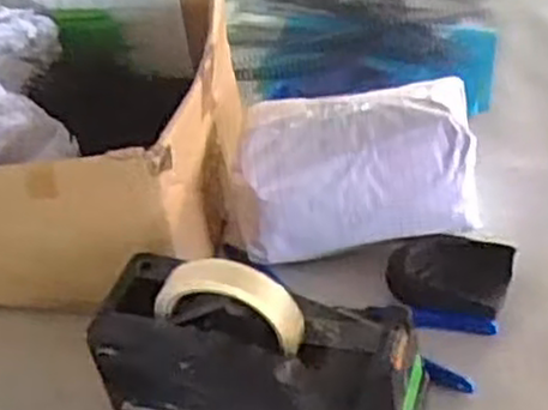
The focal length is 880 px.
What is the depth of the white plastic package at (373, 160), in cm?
70.2
